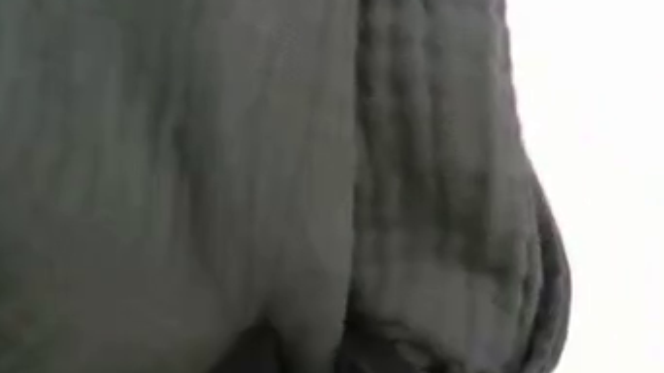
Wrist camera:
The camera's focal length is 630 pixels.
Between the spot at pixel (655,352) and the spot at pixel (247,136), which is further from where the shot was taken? The spot at pixel (655,352) is more distant.
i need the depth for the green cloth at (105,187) About 10.3 centimeters from the camera.
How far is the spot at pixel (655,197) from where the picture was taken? Roughly 14.6 centimeters from the viewpoint.
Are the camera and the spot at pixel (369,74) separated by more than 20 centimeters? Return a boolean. false
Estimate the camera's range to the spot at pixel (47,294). Maybe 10.4 centimeters.
